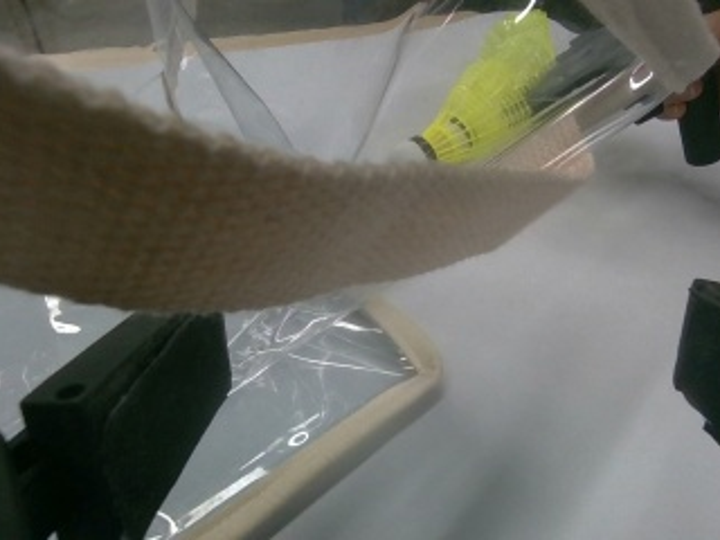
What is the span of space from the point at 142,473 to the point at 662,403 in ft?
0.622

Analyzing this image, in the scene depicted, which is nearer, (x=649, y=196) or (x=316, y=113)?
(x=649, y=196)

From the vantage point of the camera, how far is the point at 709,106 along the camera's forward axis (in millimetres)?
276

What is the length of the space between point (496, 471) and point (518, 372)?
0.044m

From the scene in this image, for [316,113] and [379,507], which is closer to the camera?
[379,507]

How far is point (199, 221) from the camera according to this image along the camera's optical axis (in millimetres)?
44

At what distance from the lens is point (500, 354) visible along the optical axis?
0.641 ft

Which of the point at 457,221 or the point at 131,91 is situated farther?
the point at 131,91

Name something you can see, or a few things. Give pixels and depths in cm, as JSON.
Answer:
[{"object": "beige strap", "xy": [205, 226], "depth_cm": 4.5}]

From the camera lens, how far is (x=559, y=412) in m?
0.177

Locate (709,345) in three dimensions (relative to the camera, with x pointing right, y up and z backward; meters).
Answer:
(0.059, -0.013, -0.077)

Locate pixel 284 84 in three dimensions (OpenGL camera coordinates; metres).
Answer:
(-0.056, 0.140, -0.373)

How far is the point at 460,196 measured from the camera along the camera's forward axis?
0.218 ft

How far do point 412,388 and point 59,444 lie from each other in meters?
0.125

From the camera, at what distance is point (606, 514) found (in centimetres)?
15.0

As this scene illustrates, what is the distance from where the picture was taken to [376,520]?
0.477 feet

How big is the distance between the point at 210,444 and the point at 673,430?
0.166 m

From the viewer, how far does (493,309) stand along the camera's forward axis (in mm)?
215
